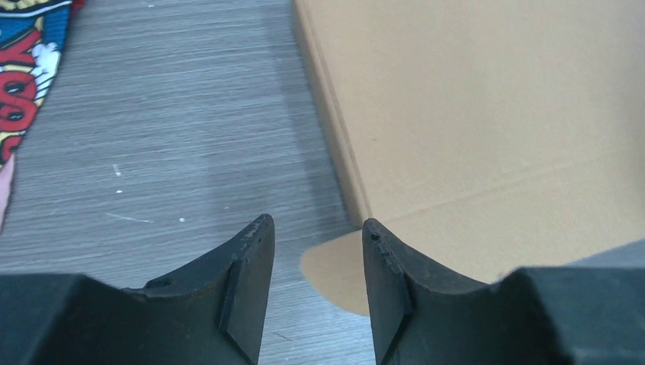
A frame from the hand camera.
Of the point at (265, 74) and the box at (487, 129), the one nearer the lens is the box at (487, 129).
Straight-line distance, the point at (498, 265) to the point at (265, 74): 0.228 meters.
Along the camera's viewing axis, the point at (591, 36) is 0.230 meters out.
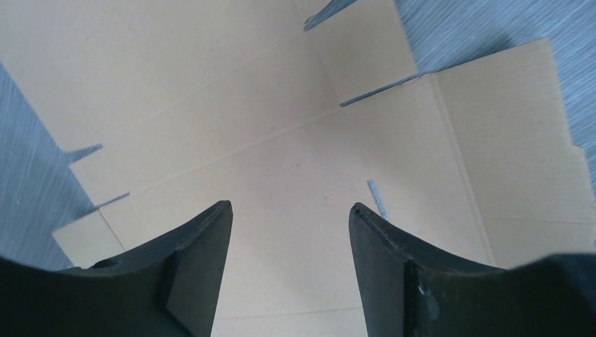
Of the point at (378, 76) and the cardboard at (281, 140), the one nearer the lens is the point at (378, 76).
Straight-line distance, the cardboard at (281, 140) to the point at (378, 76): 0.089 meters.
Along the camera's viewing axis, the point at (145, 310) is 0.066 meters out.
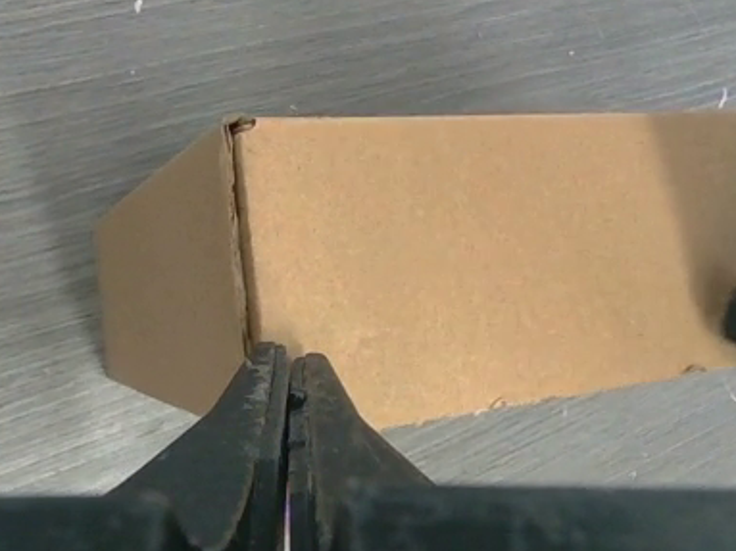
Of the point at (327, 386) and the paper box at (560, 250), the one nearer the lens is the point at (327, 386).
Straight-line distance, the point at (339, 252) to the paper box at (560, 250): 0.050 meters.
Along the camera's viewing axis, the point at (379, 20) is 0.377 meters out.
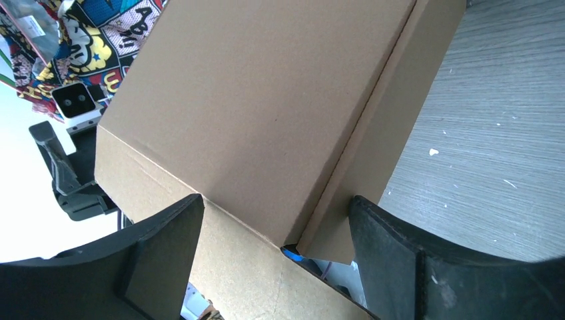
Of the box at (266, 100) and the point at (316, 283), the one nearer the lens is the point at (316, 283).
Straight-line distance, the box at (266, 100) to the point at (328, 290): 0.091 meters.
Along the camera's viewing axis, the point at (328, 290) is 0.104 meters out.
